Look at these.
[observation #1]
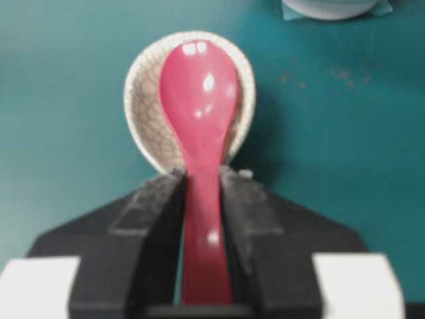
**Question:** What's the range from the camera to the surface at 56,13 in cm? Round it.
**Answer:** 29 cm

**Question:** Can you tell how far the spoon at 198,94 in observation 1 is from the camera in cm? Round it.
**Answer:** 19 cm

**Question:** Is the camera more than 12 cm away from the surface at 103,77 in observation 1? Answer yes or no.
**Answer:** yes

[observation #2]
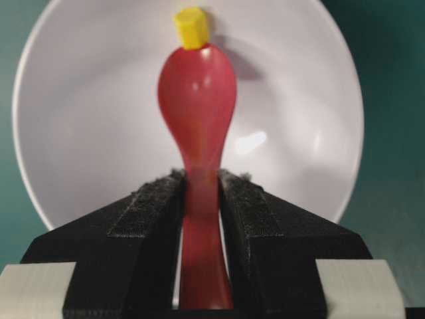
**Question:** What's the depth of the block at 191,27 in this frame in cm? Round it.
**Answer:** 19 cm

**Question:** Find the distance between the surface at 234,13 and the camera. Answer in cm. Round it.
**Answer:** 20 cm

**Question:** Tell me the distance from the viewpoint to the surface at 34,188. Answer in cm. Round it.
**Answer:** 20 cm

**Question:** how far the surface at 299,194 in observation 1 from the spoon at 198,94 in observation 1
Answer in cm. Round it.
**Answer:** 7 cm

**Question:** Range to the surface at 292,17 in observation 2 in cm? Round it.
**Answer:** 18 cm

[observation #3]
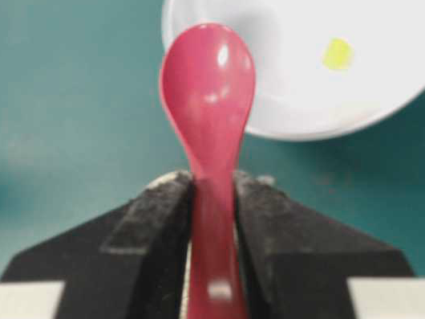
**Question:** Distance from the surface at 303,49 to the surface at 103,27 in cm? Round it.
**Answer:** 15 cm

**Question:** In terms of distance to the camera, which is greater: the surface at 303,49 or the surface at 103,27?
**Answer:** the surface at 103,27

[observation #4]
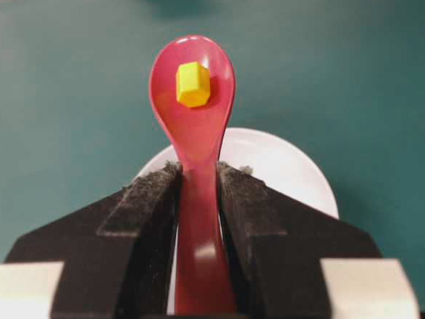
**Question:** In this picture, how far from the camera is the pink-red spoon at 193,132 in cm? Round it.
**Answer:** 17 cm

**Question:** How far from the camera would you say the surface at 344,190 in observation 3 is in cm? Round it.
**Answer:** 30 cm

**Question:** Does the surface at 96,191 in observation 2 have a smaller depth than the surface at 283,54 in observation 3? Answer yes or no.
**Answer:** yes

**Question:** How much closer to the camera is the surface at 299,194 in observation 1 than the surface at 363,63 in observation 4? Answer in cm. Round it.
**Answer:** 25 cm

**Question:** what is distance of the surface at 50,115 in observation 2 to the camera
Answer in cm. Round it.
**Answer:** 21 cm

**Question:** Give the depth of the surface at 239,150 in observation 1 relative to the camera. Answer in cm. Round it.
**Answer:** 22 cm

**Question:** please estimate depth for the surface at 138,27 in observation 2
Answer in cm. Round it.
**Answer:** 21 cm

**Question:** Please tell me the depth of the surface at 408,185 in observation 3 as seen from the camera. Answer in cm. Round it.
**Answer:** 29 cm

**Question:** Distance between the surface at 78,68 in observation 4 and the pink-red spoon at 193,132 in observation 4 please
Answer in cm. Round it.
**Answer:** 37 cm

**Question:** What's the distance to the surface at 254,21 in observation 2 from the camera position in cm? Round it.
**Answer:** 20 cm

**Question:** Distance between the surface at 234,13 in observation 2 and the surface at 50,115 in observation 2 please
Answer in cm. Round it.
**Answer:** 10 cm

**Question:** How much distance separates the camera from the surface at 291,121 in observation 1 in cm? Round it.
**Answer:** 23 cm

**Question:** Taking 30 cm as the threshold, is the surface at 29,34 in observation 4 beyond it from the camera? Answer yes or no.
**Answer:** yes

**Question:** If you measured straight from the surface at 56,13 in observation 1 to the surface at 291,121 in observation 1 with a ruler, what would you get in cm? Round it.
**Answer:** 18 cm

